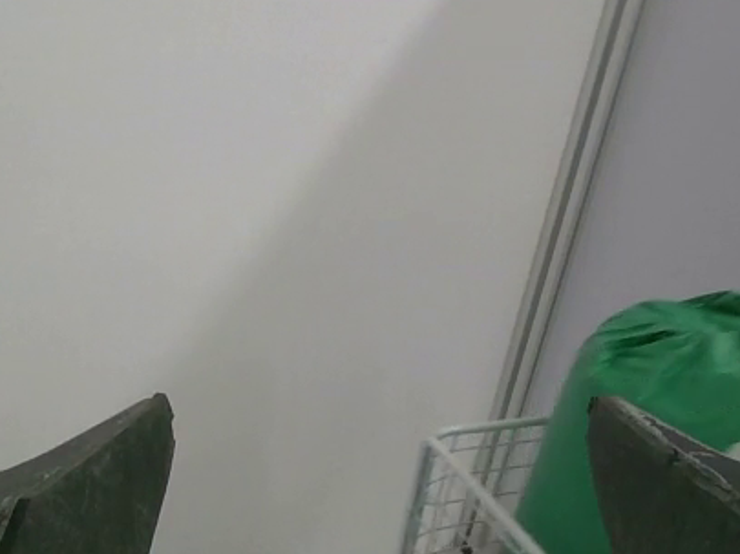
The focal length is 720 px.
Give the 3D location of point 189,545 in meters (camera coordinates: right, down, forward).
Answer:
(-0.141, 0.210, 0.544)

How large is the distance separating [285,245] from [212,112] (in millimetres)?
113

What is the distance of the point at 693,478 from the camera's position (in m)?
0.096

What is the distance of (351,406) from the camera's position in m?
0.632

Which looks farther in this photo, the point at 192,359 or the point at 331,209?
the point at 331,209

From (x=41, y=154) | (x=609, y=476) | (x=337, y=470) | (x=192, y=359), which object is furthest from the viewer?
(x=337, y=470)

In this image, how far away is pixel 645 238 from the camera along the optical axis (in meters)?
0.717

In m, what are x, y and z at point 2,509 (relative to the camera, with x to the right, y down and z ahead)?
(-0.046, 0.029, 0.087)

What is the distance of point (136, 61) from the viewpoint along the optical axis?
378 mm

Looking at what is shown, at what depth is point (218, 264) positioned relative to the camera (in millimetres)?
466

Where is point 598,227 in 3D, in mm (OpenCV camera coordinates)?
(241, -51, 754)

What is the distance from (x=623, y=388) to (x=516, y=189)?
0.522m

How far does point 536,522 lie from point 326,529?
19.11 inches

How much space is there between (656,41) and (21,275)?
1.964ft

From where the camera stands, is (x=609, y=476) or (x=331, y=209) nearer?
(x=609, y=476)

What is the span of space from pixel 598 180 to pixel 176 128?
1.598ft

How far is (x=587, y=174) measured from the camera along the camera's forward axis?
0.749 metres

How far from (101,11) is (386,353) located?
37.5 cm

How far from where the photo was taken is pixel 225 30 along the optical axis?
410 millimetres

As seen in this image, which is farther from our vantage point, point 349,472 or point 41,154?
point 349,472

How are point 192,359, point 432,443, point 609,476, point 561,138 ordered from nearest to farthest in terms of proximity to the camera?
point 609,476
point 432,443
point 192,359
point 561,138

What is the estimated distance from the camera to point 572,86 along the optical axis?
0.709 metres

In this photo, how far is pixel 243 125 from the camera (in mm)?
441
